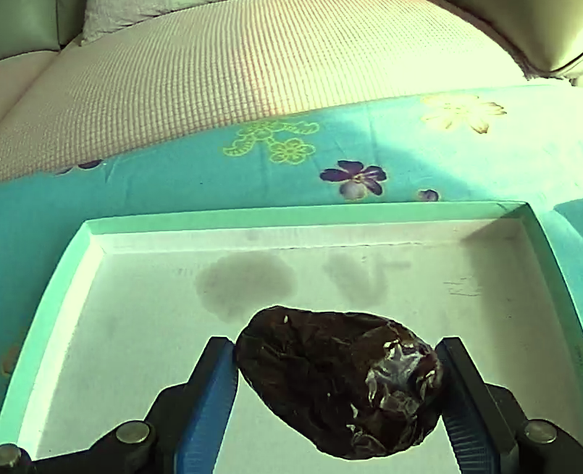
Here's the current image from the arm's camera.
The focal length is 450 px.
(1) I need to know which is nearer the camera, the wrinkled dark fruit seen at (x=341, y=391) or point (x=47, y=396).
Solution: the wrinkled dark fruit seen at (x=341, y=391)
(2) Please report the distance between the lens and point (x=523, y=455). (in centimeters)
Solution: 6.7 centimeters
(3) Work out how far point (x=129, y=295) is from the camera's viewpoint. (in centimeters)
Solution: 27.1 centimeters
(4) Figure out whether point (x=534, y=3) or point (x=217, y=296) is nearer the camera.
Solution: point (x=217, y=296)
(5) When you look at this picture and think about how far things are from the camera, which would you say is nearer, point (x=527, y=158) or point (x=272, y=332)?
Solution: point (x=272, y=332)
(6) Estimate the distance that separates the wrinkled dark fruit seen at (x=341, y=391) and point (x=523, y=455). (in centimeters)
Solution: 4.3 centimeters
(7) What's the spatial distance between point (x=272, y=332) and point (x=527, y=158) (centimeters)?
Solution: 29.2 centimeters
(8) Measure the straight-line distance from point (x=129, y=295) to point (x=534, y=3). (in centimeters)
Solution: 54.5 centimeters
